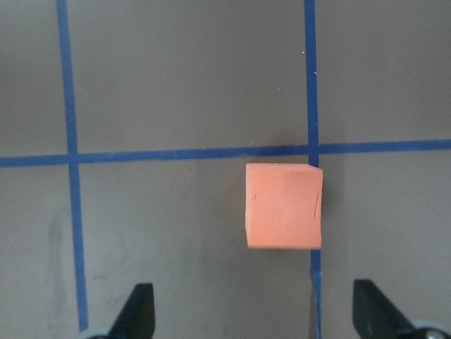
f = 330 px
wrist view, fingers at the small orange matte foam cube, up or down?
Up

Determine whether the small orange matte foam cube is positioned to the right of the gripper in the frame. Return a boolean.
True

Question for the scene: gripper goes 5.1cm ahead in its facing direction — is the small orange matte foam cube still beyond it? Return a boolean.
True

